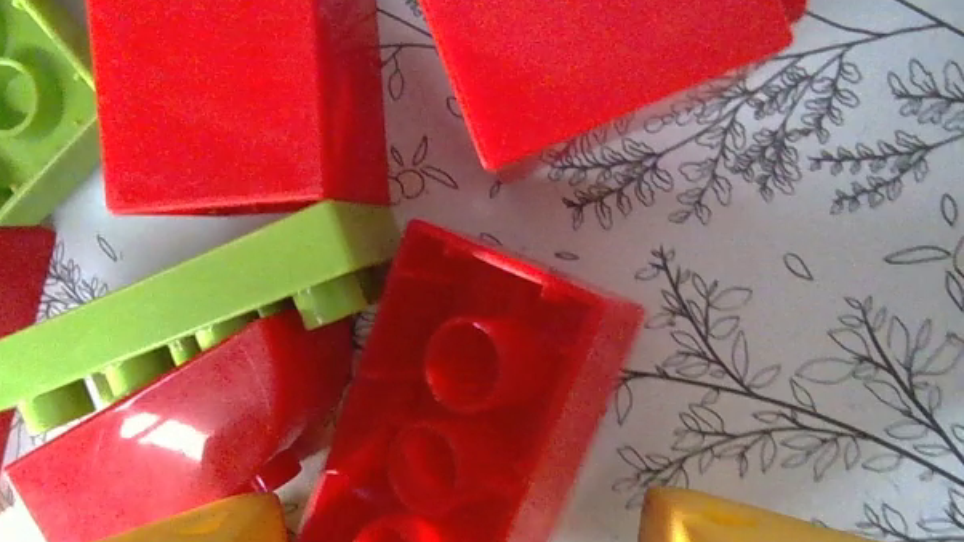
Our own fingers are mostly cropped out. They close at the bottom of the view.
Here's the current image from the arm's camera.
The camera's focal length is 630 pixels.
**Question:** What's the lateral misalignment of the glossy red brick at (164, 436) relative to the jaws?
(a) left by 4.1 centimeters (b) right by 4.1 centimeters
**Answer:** a

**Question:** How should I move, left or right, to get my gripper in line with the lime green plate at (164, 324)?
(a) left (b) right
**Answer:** a

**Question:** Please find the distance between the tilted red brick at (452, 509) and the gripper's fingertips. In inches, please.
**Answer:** 0.5 inches.

